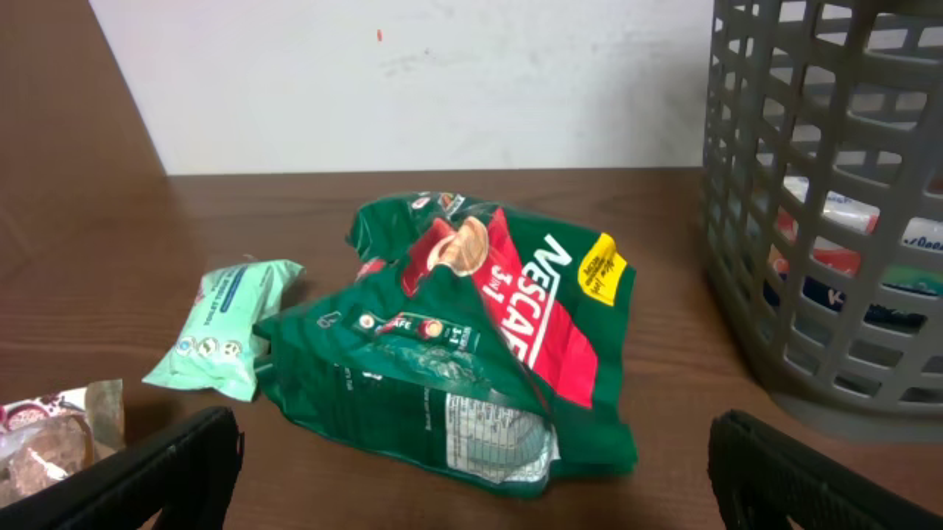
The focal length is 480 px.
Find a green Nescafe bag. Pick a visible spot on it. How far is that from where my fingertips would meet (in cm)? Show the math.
Where the fingertips would meet: at (470, 435), depth ≈ 9.5 cm
Green Nescafe bag: at (447, 367), depth ≈ 23.3 cm
Forward = object depth - fingertip depth = 23.3 - 9.5 = 13.8 cm
Right of the fingertips ≈ -1.3 cm
Down from the fingertips ≈ 1.6 cm
Total distance = √(forward² + right² + down²) = √(13.8² + (-1.3)² + 1.6²) = 14.0 cm
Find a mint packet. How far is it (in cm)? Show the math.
Position in the image: (208, 361)
Edge pixels: (197, 389), (247, 263)
Apparent size = √((247 - 197)² + (389 - 263)²) = 136 px
Real size ≈ 10.0 cm
Depth = focal length · real size / apparent size = 480 · 10.0 / 136 = 35.3 cm
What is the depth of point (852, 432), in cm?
26.7
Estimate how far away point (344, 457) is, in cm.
28.4
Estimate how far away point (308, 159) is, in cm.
64.6
